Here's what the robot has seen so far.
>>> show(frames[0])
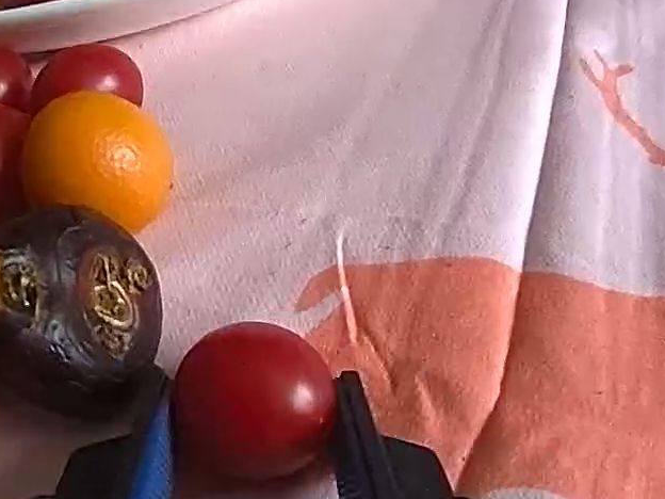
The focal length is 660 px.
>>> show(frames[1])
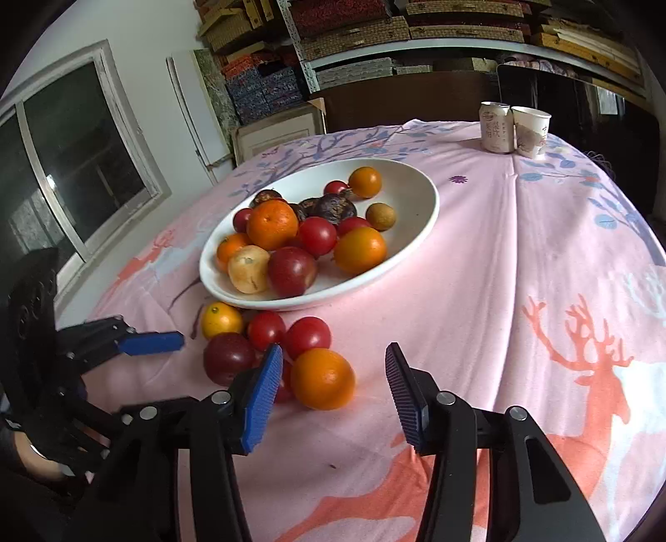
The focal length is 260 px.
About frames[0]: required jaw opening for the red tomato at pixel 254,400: 2.8 cm
